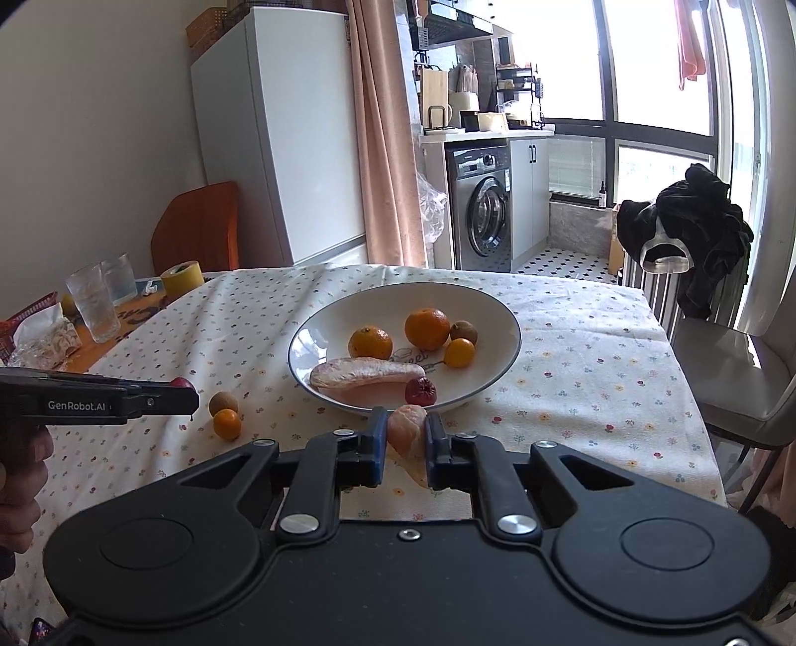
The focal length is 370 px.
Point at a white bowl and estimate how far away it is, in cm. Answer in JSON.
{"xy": [322, 339], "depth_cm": 36.4}
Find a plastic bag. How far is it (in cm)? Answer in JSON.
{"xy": [432, 200], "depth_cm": 150.6}
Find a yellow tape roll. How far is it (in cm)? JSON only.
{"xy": [183, 277], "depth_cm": 57.5}
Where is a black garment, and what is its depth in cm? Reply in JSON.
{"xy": [695, 211], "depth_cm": 78.8}
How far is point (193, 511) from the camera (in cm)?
5.4
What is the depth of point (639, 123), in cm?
190.5
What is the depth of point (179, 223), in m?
1.155
